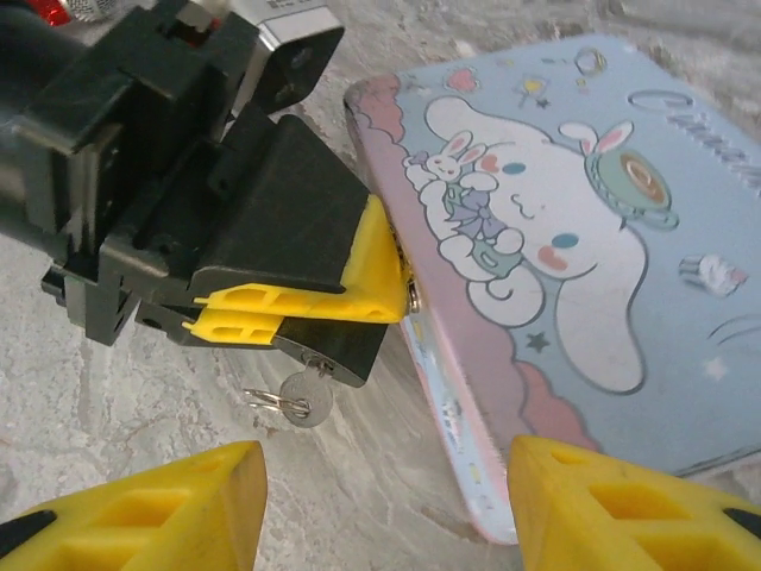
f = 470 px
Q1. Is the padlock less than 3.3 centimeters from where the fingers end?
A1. Nope.

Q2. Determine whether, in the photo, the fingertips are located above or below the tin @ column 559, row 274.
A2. Below.

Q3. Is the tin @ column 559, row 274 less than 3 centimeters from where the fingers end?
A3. Nope.

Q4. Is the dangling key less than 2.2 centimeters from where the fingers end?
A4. Nope.

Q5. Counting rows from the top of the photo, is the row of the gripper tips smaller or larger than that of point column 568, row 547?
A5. Smaller.

